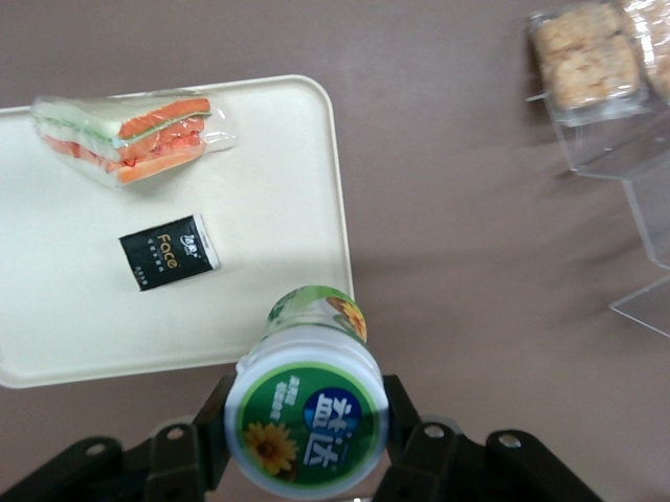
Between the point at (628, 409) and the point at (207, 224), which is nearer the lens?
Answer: the point at (207, 224)
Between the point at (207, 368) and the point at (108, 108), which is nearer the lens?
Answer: the point at (108, 108)
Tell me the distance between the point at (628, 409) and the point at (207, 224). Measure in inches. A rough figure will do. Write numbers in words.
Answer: twenty inches
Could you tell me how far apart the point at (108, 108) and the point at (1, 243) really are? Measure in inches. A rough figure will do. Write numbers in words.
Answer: eight inches
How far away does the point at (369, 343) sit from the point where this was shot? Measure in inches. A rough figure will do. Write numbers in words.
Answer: seventeen inches
